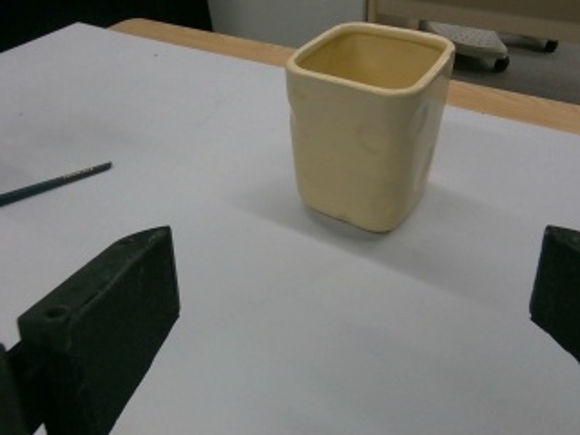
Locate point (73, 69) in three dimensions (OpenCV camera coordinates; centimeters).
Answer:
(-26.5, -18.2, 50.2)

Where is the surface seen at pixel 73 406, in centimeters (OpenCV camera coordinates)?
(-3.3, 2.9, 6.2)

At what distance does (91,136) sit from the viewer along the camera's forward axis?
15.29 inches

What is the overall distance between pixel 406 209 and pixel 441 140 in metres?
0.114

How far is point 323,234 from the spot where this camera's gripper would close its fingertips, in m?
0.161

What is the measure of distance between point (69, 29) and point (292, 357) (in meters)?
0.620

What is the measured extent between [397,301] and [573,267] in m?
0.157

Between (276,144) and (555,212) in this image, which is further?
(276,144)

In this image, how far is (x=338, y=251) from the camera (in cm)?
26.1

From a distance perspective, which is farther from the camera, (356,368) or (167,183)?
(167,183)

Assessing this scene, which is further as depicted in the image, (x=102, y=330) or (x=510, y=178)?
(x=510, y=178)

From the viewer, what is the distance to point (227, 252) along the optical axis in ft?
0.880

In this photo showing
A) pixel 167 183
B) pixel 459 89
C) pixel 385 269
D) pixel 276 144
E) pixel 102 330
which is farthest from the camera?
pixel 459 89

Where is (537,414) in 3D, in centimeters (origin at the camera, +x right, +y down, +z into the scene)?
(11.8, 9.4, 17.8)

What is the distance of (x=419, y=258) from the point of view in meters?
0.250

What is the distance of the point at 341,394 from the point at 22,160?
34.7 centimetres

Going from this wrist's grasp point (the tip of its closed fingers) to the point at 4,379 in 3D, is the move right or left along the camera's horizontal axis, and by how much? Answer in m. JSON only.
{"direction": "left", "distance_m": 0.054}

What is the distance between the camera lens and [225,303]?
24.1 centimetres

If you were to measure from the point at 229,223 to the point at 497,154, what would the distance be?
22.7 cm

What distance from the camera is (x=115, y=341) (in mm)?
69

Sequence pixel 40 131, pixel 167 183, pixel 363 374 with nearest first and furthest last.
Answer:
pixel 363 374
pixel 167 183
pixel 40 131

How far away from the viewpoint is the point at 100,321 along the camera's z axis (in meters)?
0.066

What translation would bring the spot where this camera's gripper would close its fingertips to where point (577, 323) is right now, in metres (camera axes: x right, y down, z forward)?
(0.043, 0.016, -0.034)

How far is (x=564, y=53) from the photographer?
5.709 feet

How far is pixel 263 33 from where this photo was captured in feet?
5.467

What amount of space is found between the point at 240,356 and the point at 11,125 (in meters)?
0.363

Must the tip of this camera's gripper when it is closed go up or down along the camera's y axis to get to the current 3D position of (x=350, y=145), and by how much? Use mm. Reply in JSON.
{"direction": "up", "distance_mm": 47}
